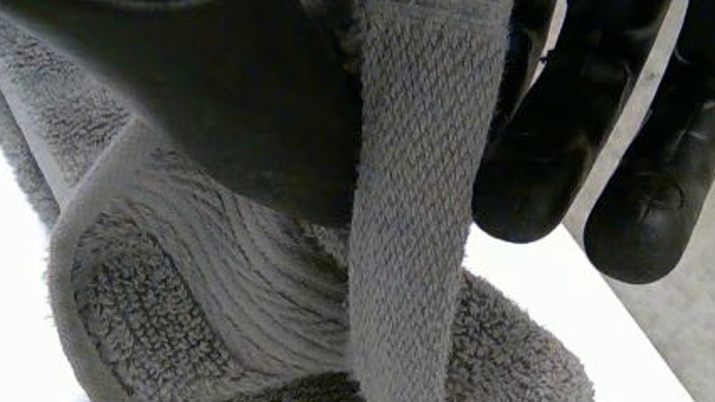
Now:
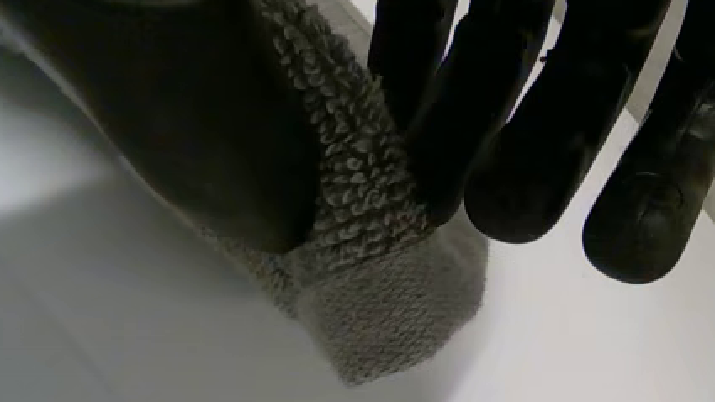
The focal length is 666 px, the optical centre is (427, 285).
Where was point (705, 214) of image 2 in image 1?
out of view
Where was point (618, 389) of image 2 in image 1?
out of view
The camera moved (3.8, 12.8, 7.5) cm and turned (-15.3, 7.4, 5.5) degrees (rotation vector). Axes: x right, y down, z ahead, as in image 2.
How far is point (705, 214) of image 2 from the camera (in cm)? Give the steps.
Same point in image 1: out of view, so can't triangulate
Depth by eye ≈ 59.5 cm
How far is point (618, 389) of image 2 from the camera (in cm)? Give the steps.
Same point in image 1: out of view, so can't triangulate
Depth by eye ≈ 30.3 cm
